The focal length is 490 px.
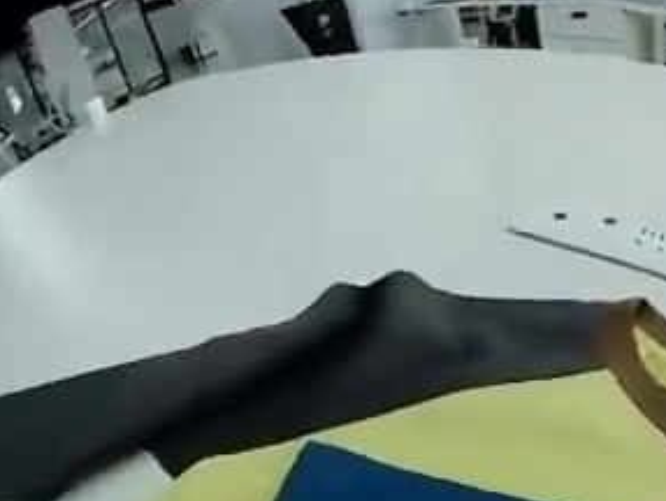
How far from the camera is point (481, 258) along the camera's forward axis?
0.28 metres

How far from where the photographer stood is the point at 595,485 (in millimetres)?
140

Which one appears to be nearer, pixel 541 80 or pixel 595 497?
pixel 595 497

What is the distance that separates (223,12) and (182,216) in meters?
2.79

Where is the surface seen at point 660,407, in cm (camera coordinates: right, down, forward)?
(13.4, 5.6, 15.9)

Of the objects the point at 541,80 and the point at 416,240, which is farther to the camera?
the point at 541,80

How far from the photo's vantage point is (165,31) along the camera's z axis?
17.320 feet

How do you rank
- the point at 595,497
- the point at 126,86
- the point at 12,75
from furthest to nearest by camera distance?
the point at 126,86 → the point at 12,75 → the point at 595,497

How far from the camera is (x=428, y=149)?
45.0cm

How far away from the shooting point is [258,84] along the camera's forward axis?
40.45 inches

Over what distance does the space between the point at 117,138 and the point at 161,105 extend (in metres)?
0.27

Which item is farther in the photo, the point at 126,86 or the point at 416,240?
the point at 126,86

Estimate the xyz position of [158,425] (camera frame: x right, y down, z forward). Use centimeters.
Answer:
(-8.6, 8.4, 21.8)

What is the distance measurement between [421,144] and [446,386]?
0.31 meters

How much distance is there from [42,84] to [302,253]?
18.748ft

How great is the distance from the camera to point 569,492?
141 mm

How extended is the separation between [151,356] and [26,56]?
5.87 metres

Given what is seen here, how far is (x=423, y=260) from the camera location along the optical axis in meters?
0.29

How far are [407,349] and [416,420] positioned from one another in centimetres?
4.1

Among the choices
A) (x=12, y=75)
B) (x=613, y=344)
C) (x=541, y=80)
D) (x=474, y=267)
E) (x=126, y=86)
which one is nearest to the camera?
(x=613, y=344)

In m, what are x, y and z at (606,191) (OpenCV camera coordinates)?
(0.199, -0.051, 0.318)

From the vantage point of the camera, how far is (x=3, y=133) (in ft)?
14.46

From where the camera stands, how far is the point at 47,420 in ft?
0.79
